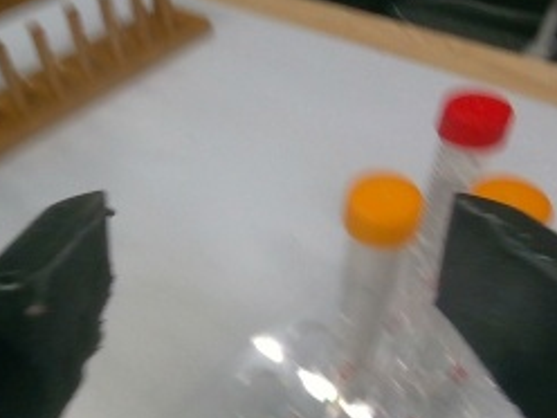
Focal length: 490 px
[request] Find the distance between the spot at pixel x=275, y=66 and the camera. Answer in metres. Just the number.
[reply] 0.414
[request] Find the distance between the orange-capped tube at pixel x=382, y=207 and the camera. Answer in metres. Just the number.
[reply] 0.135
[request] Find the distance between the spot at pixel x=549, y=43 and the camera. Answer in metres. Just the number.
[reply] 1.541
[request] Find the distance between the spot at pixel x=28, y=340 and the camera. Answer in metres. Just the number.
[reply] 0.061
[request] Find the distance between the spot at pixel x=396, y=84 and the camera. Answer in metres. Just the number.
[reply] 0.395
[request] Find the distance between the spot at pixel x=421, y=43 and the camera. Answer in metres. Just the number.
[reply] 0.476
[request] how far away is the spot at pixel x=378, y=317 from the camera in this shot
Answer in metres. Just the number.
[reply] 0.166
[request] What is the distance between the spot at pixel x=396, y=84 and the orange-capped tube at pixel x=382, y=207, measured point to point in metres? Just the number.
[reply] 0.286
